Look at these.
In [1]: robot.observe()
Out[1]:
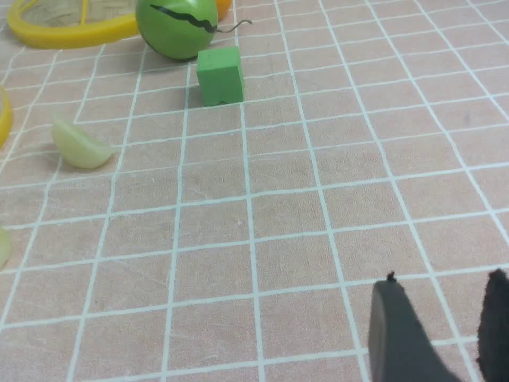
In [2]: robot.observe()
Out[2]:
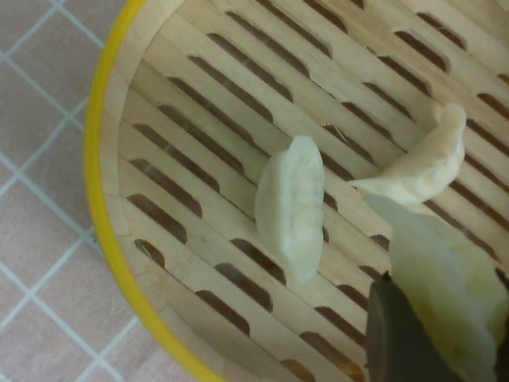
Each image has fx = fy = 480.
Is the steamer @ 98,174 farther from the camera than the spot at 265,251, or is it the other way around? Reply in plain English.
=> I'd go with the spot at 265,251.
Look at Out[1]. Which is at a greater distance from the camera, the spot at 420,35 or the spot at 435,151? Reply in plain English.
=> Looks like the spot at 420,35.
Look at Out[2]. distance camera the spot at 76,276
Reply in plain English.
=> Roughly 25.0 cm.
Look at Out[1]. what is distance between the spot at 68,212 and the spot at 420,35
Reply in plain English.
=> The distance is about 35.1 cm.
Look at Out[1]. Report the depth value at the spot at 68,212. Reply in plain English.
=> Around 33.9 cm.
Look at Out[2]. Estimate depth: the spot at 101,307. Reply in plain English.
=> That's 24.9 cm.
